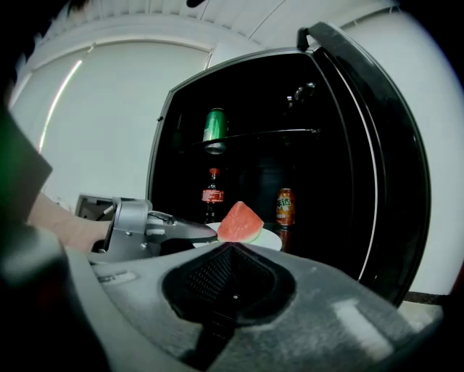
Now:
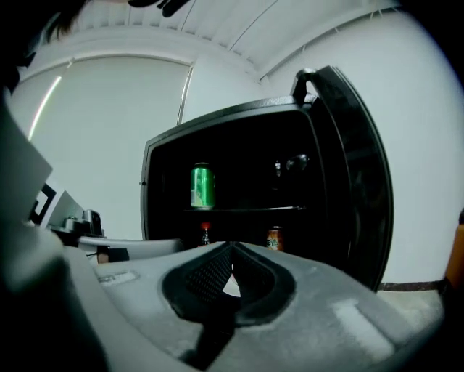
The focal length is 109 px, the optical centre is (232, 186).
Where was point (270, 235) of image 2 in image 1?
[282, 194]
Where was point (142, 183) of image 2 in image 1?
[159, 118]
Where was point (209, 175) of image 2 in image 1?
[223, 117]
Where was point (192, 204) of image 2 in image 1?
[204, 140]
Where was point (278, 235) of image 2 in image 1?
[290, 194]
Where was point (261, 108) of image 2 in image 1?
[268, 53]
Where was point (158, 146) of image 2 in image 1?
[179, 90]
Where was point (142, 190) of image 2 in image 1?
[158, 125]
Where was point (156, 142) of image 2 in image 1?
[178, 87]
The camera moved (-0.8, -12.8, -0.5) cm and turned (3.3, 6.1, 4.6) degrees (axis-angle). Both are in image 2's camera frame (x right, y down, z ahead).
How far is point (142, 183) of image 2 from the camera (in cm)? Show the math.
Same point in image 1: (159, 118)
Lens distortion: too large to triangulate
Depth ≈ 20.4 cm
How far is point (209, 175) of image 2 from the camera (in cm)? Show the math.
Same point in image 1: (223, 117)
Lens distortion: too large to triangulate
Depth ≈ 26.3 cm
